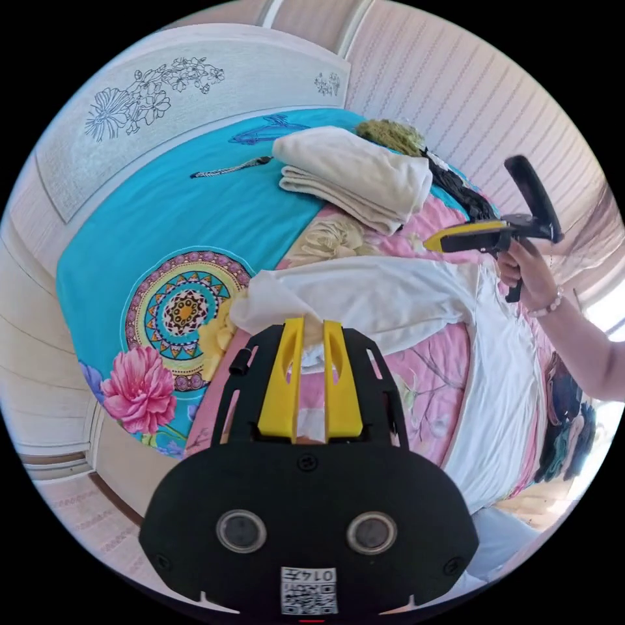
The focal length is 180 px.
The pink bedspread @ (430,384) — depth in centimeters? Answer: 25.2
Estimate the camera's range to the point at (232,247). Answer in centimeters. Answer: 27.4
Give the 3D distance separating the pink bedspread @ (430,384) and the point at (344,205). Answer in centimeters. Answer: 37.0
